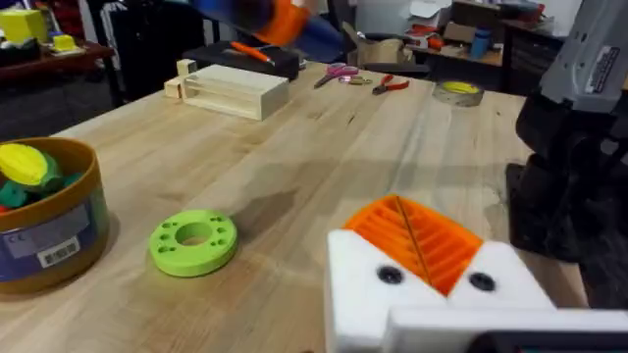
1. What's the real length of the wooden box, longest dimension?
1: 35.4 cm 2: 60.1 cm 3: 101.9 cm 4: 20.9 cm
4: 20.9 cm
